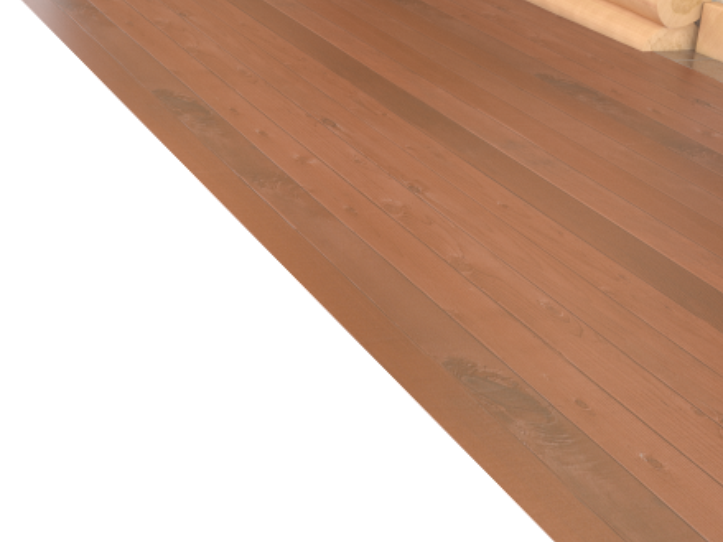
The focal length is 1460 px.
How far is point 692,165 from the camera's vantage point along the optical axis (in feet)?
19.6

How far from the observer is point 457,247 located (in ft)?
16.1

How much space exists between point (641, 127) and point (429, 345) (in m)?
2.59

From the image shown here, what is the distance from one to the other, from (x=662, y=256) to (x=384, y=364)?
4.58 feet

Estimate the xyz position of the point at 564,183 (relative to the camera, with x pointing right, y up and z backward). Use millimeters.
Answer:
(778, 336, -5620)

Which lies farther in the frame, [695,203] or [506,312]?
[695,203]

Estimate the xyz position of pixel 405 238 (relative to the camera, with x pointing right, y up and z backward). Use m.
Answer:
(0.15, 0.11, -4.95)

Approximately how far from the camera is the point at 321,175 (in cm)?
546

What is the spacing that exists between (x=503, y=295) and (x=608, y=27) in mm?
3802

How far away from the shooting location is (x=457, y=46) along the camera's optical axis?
7463 mm

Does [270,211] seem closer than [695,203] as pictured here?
Yes

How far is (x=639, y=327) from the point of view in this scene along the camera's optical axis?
4445mm

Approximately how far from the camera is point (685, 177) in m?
5.83

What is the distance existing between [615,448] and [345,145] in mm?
2388

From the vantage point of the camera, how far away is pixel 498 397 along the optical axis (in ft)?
12.9

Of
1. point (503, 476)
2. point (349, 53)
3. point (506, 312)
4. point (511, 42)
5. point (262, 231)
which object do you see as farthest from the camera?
point (511, 42)

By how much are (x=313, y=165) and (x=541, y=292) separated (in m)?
1.28

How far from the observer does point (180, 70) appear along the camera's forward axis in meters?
6.61

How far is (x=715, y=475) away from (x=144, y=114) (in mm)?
3111

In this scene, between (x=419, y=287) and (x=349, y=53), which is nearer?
(x=419, y=287)

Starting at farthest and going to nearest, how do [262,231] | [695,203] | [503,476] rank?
[695,203] → [262,231] → [503,476]

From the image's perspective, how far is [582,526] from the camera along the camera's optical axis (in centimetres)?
338

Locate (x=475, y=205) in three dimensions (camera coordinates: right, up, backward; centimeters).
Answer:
(41, 24, -531)
